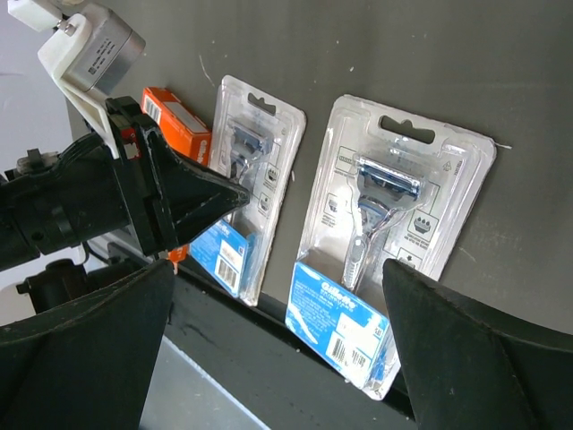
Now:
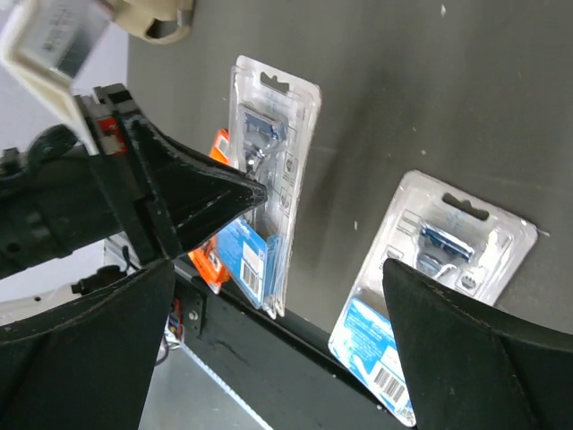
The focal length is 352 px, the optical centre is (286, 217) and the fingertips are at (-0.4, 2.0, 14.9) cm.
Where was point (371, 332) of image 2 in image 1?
[321, 299]
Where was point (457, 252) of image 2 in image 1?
[403, 189]
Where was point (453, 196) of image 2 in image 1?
[391, 119]
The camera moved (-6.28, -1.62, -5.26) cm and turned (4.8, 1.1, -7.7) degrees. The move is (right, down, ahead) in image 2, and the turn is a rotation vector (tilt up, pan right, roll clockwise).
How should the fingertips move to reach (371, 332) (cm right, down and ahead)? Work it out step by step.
In image 1: (321, 299)
Lens distortion: small
Without the rotation = (321, 299) rotated by (-4.8, -1.1, 7.7) degrees = (301, 334)
Disparity in x = 301 - 371 = -70 px
Pixels from centre = 301 - 286 = 15 px
Depth = (focal length · move right - pixels from centre · move ahead) / disparity = (352 · (-6.28) - 15 · (-5.26)) / (-70) = (-2210.56 - (-78.9)) / (-70) = -2131.66 / (-70) = 30.5 cm
Right of the camera = (x - centre x) · depth / focal length = (371 - 286) · 30.5 / 352 = 7.4 cm
Down from the camera = (y - centre y) · depth / focal length = (332 - 217) · 30.5 / 352 = 10.0 cm
From the fingertips = (right, down, depth) - fingertips = (7.4, 10.0, 30.5) - (-0.4, 2.0, 14.9) = (7.8, 8.0, 15.6) cm
Between the fingers? no
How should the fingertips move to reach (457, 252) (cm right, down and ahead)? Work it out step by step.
In image 1: (403, 189)
Lens distortion: small
Without the rotation = (403, 189) rotated by (-4.8, -1.1, 7.7) degrees = (396, 234)
Disparity in x = 396 - 457 = -61 px
Pixels from centre = 396 - 286 = 110 px
Depth = (focal length · move right - pixels from centre · move ahead) / disparity = (352 · (-6.28) - 110 · (-5.26)) / (-61) = (-2210.56 - (-578.6)) / (-61) = -1631.96 / (-61) = 26.8 cm
Right of the camera = (x - centre x) · depth / focal length = (457 - 286) · 26.8 / 352 = 13.0 cm
Down from the camera = (y - centre y) · depth / focal length = (252 - 217) · 26.8 / 352 = 2.7 cm
From the fingertips = (right, down, depth) - fingertips = (13.0, 2.7, 26.8) - (-0.4, 2.0, 14.9) = (13.4, 0.7, 11.9) cm
Between the fingers? no
